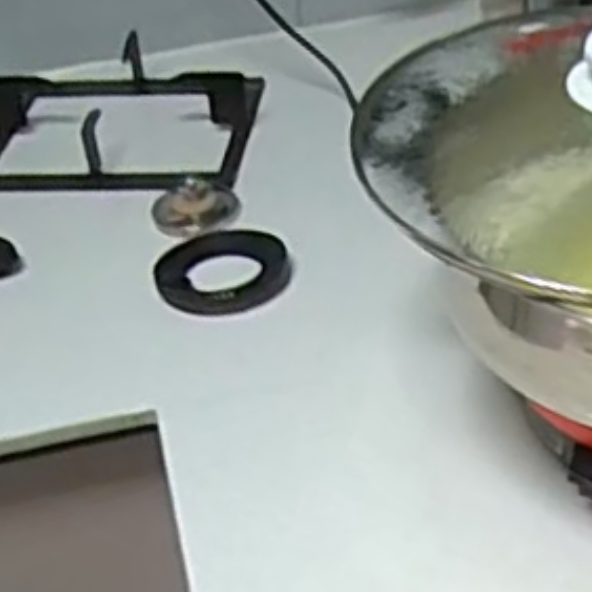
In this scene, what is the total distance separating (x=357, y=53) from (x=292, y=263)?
0.359 meters

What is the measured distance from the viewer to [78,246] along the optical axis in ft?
3.403

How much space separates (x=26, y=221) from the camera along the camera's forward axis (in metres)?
1.081

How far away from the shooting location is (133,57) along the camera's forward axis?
125.6 centimetres

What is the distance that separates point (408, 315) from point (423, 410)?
0.325 feet

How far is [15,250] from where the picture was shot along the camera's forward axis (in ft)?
3.376

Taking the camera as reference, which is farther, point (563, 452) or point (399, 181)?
point (563, 452)

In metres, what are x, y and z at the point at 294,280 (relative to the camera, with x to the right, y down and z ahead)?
(-0.001, -0.013, 0.977)

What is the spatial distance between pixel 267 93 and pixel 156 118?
11.9 centimetres

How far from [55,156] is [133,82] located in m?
0.120

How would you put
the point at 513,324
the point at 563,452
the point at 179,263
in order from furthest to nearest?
the point at 179,263 > the point at 563,452 > the point at 513,324

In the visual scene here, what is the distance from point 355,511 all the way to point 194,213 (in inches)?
15.42

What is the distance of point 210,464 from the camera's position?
2.698ft

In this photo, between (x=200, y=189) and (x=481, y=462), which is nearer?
(x=481, y=462)

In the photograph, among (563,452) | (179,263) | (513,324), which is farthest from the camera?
(179,263)

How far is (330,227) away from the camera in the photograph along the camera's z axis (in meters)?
1.006

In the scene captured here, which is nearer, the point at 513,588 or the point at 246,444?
the point at 513,588

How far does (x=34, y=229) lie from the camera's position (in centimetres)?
107.1

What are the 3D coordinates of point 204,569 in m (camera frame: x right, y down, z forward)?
(-0.058, 0.174, 0.743)

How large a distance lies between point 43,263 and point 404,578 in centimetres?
46.3

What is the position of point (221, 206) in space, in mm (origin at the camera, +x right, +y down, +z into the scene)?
(-67, -80, 1079)

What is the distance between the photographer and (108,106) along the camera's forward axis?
1247 millimetres

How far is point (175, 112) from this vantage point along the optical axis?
1249 mm
